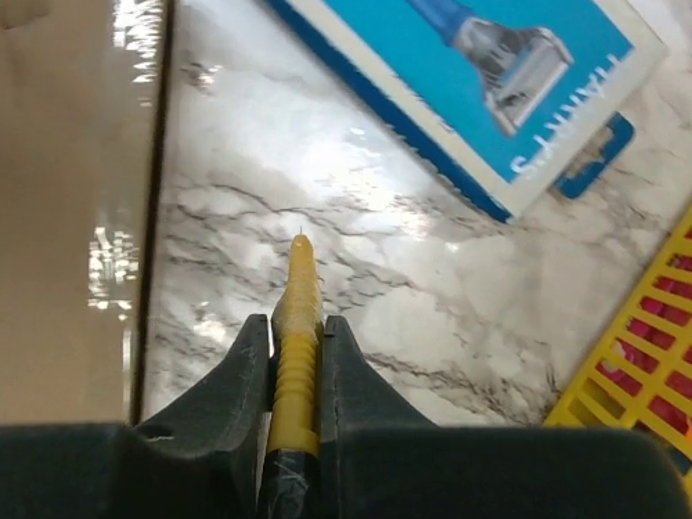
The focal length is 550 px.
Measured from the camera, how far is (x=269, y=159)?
0.283 metres

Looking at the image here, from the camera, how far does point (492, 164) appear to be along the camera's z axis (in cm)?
27.5

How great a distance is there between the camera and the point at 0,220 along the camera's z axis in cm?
21.0

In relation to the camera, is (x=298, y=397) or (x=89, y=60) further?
(x=89, y=60)

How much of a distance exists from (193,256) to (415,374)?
14.8 cm

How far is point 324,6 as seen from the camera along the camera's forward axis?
0.795ft

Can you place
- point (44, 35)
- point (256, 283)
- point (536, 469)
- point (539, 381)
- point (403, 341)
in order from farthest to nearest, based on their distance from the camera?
point (539, 381)
point (403, 341)
point (256, 283)
point (44, 35)
point (536, 469)

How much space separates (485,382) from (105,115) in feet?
0.846

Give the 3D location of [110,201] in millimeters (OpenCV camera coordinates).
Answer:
(-96, -23, 216)

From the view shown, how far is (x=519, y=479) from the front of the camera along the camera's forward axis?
0.127 ft

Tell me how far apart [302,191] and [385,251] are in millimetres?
57

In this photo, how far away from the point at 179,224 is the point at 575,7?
0.224 metres

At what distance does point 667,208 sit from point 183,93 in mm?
287

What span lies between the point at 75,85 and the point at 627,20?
0.255 meters

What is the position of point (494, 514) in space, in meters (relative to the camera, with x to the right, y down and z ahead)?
(0.010, 0.017, 0.038)

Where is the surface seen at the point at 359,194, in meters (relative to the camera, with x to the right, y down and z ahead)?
(0.007, -0.035, 0.296)

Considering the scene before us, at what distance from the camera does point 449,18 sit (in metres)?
0.256

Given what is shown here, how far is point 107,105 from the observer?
8.17 inches

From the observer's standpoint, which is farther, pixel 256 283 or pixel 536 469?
pixel 256 283

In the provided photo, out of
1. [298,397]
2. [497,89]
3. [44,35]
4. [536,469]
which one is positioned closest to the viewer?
[536,469]

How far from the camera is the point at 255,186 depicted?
11.23 inches

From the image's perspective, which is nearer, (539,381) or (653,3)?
(653,3)

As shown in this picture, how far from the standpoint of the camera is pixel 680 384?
26.8 cm
